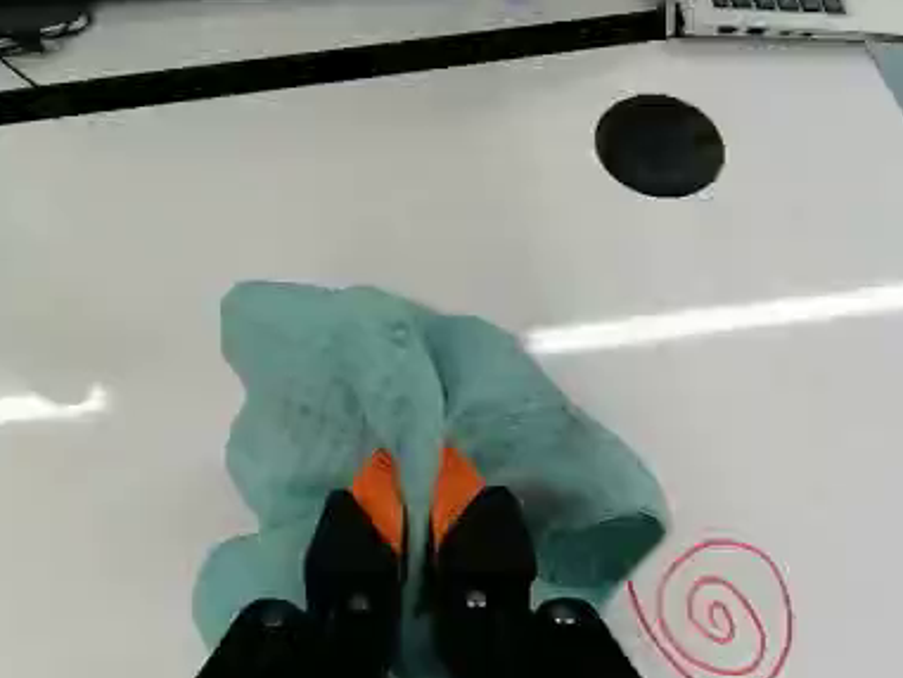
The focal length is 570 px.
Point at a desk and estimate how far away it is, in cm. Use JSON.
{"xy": [318, 20], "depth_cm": 43.3}
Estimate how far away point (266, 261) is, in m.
0.37
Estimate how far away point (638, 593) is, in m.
0.29
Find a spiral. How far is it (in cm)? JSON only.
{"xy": [719, 610], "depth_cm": 29.2}
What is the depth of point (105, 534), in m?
0.30
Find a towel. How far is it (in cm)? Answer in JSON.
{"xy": [406, 378], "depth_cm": 16.8}
